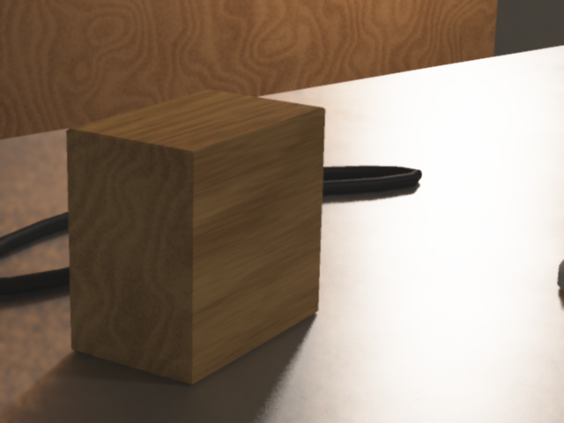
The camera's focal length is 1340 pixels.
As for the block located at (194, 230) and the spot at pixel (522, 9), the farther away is the spot at pixel (522, 9).
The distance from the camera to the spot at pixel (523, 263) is forty-three centimetres.
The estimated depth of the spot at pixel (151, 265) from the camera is thirty-three centimetres.
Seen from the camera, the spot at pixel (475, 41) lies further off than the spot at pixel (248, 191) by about eighty-seven centimetres.
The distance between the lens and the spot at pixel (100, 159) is thirty-three centimetres.
